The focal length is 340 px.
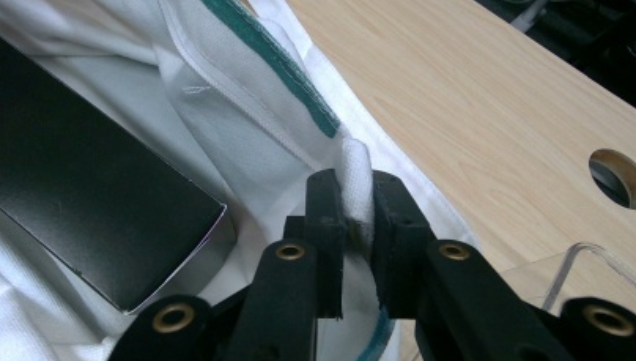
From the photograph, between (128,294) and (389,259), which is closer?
(389,259)

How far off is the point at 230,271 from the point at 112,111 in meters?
0.121

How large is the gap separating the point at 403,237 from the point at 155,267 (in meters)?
0.087

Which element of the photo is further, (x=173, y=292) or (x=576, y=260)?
(x=576, y=260)

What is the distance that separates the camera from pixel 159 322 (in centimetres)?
5.6

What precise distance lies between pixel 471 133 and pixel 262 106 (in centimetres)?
18.5

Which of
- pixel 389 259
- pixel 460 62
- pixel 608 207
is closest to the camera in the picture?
pixel 389 259

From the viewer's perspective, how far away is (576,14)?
4.715 feet

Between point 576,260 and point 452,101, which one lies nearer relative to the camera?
point 576,260

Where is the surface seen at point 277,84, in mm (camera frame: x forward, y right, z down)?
(101, -12, -28)

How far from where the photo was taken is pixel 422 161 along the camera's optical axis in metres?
0.225

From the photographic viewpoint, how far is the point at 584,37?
4.531 ft

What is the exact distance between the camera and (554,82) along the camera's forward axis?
28.3 cm

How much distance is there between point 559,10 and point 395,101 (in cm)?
167.8

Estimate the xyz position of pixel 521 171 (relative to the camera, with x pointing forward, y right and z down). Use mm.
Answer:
(236, 142, -7)

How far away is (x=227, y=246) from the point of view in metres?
0.160

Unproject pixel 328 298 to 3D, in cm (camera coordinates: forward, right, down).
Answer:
(7.8, 0.2, 2.7)

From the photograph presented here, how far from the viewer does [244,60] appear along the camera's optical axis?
10.3cm

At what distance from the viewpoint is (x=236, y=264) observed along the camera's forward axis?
17.2 centimetres

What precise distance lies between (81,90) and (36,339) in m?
0.146

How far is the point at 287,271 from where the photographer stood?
0.211ft

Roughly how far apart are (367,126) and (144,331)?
7.50 inches

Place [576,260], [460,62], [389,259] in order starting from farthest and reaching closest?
[460,62] > [576,260] > [389,259]
